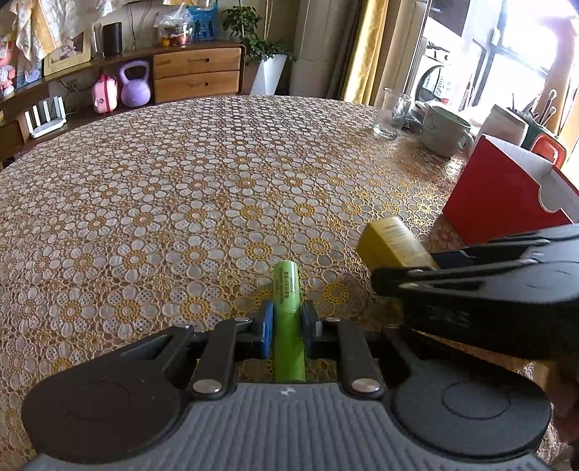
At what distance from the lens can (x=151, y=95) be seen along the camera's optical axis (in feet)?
3.921

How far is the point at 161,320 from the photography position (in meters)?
0.155

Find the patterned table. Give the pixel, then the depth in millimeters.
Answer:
[181,181], 255 millimeters

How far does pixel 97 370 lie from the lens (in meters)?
0.056

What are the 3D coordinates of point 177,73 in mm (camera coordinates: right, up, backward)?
(-577, 883, -1152)

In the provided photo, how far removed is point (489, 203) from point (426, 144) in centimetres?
24.6

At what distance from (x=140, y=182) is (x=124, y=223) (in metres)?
0.061

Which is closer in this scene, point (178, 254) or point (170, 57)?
point (178, 254)

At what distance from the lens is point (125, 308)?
0.507 feet

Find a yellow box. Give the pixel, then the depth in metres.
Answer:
[391, 243], 0.169 metres

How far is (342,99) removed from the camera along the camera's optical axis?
1455 mm

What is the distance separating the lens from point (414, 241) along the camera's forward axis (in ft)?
0.564

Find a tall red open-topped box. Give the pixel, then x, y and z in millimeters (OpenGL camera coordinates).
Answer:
(499,196), at (204, 43, -199)

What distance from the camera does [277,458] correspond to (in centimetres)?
3.8

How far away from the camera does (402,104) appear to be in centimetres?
37.0

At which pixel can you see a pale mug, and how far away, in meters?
(447,132), 0.368 meters

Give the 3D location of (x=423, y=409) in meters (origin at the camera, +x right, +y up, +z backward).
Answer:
(0.030, -0.037, -0.046)

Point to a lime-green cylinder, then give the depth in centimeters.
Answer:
[286,286], 14.9 centimeters

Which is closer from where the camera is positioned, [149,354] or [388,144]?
[149,354]

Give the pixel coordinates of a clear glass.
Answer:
[393, 112]

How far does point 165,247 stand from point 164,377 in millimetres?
151

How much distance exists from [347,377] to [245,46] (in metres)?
1.645

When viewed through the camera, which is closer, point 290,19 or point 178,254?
point 178,254
